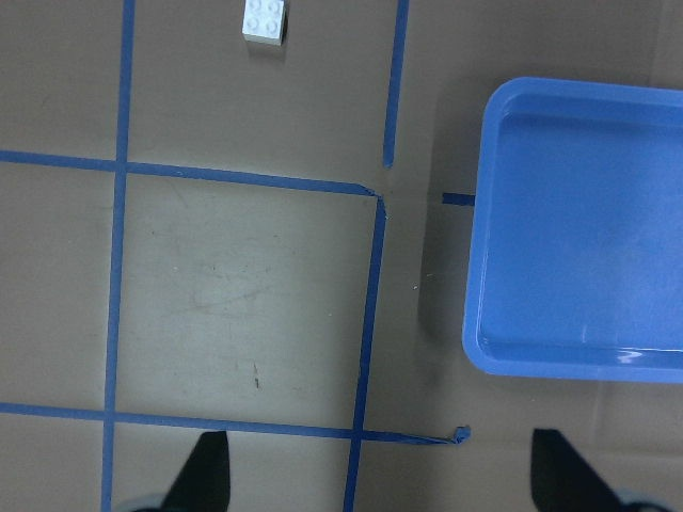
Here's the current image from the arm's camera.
Looking through the camera, the tray at column 583, row 228 is about 47.1 centimeters away.
The camera is separated from pixel column 282, row 322 by 47.2 centimeters.
From where the picture was taken, pixel column 435, row 358 is about 48.2 centimeters away.
